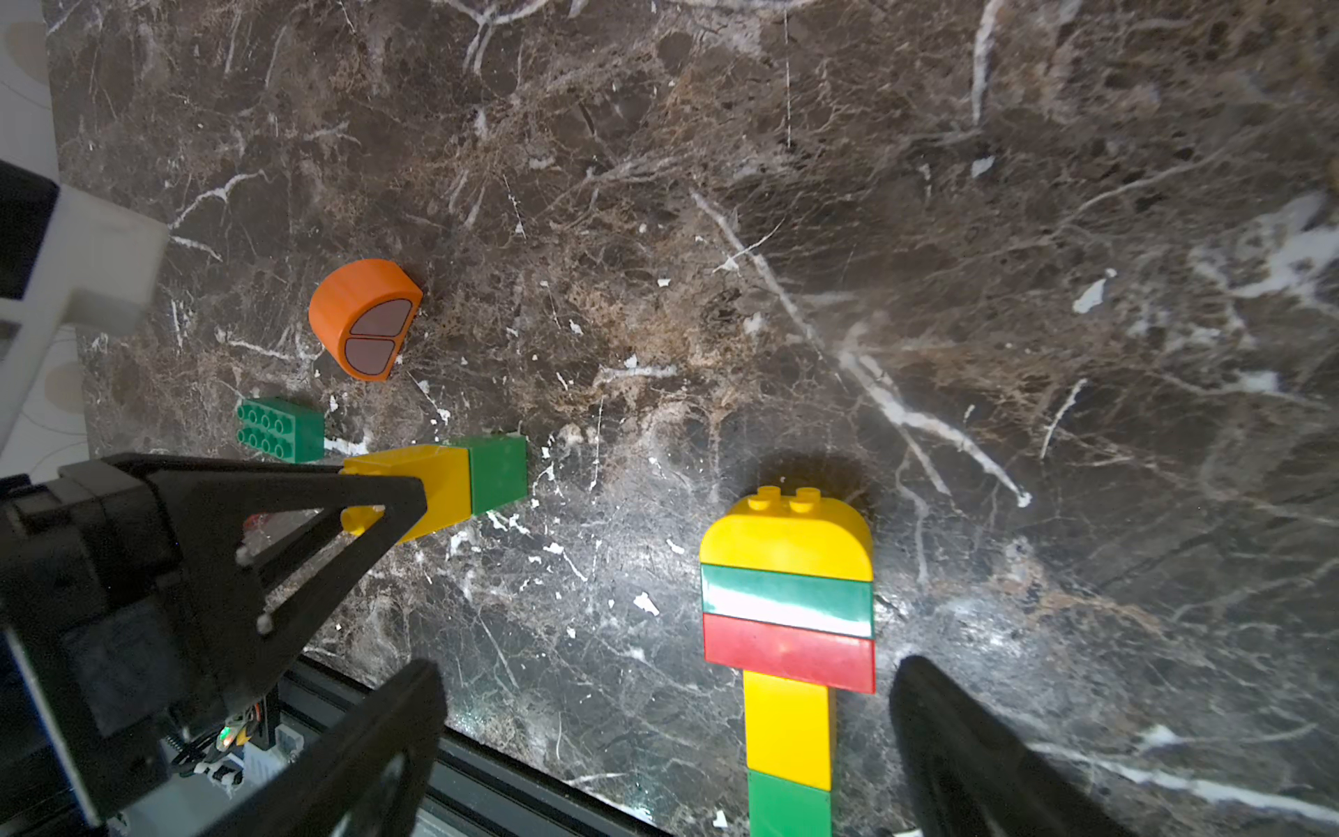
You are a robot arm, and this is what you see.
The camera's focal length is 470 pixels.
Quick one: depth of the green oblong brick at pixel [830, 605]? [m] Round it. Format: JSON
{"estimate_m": 0.17}
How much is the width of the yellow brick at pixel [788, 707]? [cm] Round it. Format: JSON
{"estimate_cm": 3}
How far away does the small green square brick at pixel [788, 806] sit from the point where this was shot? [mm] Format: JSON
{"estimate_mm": 181}
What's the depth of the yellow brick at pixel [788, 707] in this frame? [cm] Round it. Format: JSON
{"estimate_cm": 18}
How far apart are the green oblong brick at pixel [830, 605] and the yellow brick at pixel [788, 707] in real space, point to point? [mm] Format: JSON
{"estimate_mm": 43}
